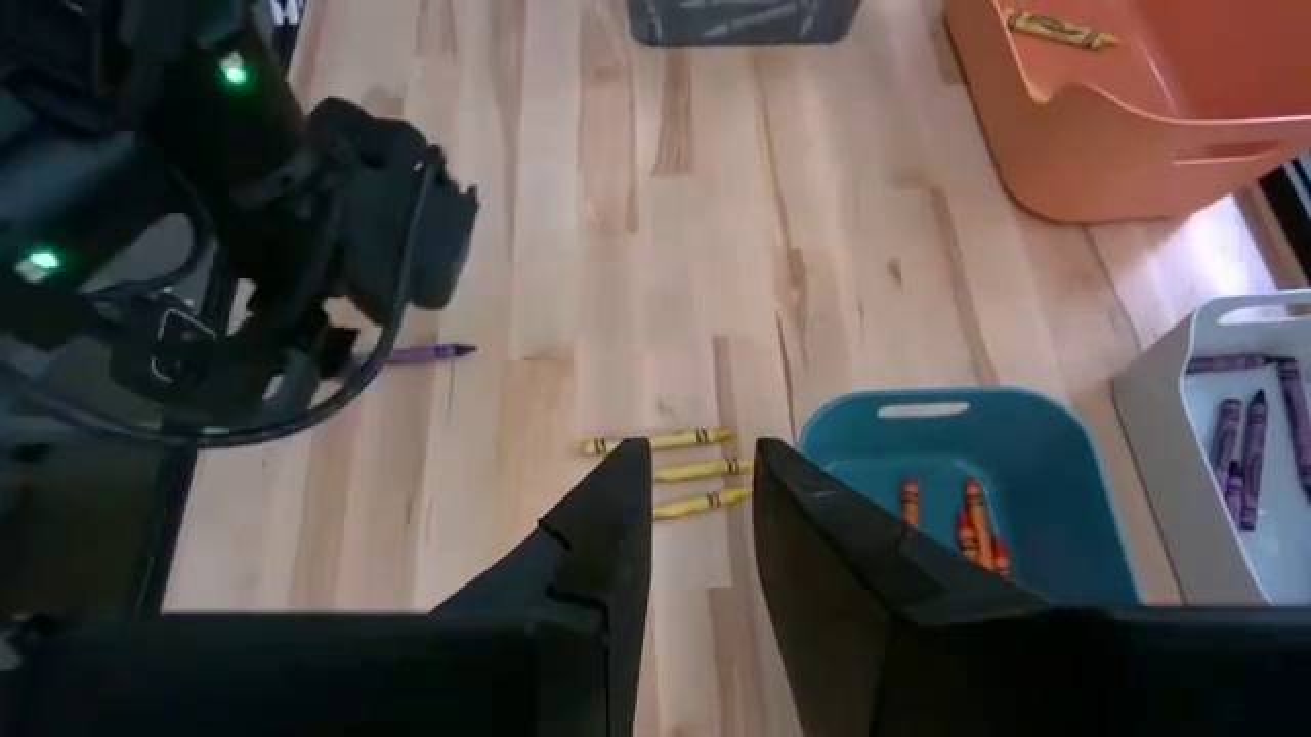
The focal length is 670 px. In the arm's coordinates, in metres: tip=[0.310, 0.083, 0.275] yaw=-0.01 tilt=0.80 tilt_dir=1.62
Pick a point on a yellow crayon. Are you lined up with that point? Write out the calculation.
Yellow crayon: pixel (693, 504)
Going straight down, the gripper lands at: (701, 619)
Offset right in the image ≈ -0.004 m
Offset up in the image ≈ 0.062 m
Image right, in the arm's axes = (cos(yaw), sin(yaw)) = (cos(-0.01), sin(-0.01)) = (1.000, -0.010)
Image up, in the arm's axes = (-sin(yaw), cos(yaw)) = (0.010, 1.000)
Move = offset right * image right + offset up * image up = -0.004 * (1.000, -0.010) + 0.062 * (0.010, 1.000) = (-0.003, 0.062) m
Goal = tip + move = (0.310, 0.083) + (-0.003, 0.062) = (0.307, 0.145) m
Length of the move = sqrt((-0.003)^2 + 0.062^2) = 0.062 m
Lined up (within 0.02 m)? 0.062 >= 0.02, so no
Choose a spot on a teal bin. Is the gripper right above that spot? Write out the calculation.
Teal bin: pixel (945, 437)
Going straight down, the gripper lands at: (701, 619)
Offset right in the image ≈ 0.137 m
Offset up in the image ≈ 0.092 m
Image right, in the arm's axes = (cos(yaw), sin(yaw)) = (cos(-0.01), sin(-0.01)) = (1.000, -0.010)
Image up, in the arm's axes = (-sin(yaw), cos(yaw)) = (0.010, 1.000)
Move = offset right * image right + offset up * image up = 0.137 * (1.000, -0.010) + 0.092 * (0.010, 1.000) = (0.138, 0.091) m
Goal = tip + move = (0.310, 0.083) + (0.138, 0.091) = (0.448, 0.174) m
Length of the move = sqrt(0.138^2 + 0.091^2) = 0.165 m
Lined up (within 0.02 m)? 0.165 >= 0.02, so no
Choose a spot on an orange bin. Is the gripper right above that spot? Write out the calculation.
Orange bin: pixel (1135, 129)
Going straight down, the gripper lands at: (701, 619)
Offset right in the image ≈ 0.242 m
Offset up in the image ≈ 0.240 m
Image right, in the arm's axes = (cos(yaw), sin(yaw)) = (cos(-0.01), sin(-0.01)) = (1.000, -0.010)
Image up, in the arm's axes = (-sin(yaw), cos(yaw)) = (0.010, 1.000)
Move = offset right * image right + offset up * image up = 0.242 * (1.000, -0.010) + 0.240 * (0.010, 1.000) = (0.244, 0.238) m
Goal = tip + move = (0.310, 0.083) + (0.244, 0.238) = (0.554, 0.321) m
Length of the move = sqrt(0.244^2 + 0.238^2) = 0.341 m
Lined up (within 0.02 m)? 0.341 >= 0.02, so no
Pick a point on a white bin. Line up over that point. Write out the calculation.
White bin: pixel (1236, 566)
Going straight down, the gripper lands at: (701, 619)
Offset right in the image ≈ 0.263 m
Offset up in the image ≈ 0.021 m
Image right, in the arm's axes = (cos(yaw), sin(yaw)) = (cos(-0.01), sin(-0.01)) = (1.000, -0.010)
Image up, in the arm's axes = (-sin(yaw), cos(yaw)) = (0.010, 1.000)
Move = offset right * image right + offset up * image up = 0.263 * (1.000, -0.010) + 0.021 * (0.010, 1.000) = (0.263, 0.018) m
Goal = tip + move = (0.310, 0.083) + (0.263, 0.018) = (0.573, 0.101) m
Length of the move = sqrt(0.263^2 + 0.018^2) = 0.264 m
Lined up already (within 0.02 m)? 0.264 >= 0.02, so no
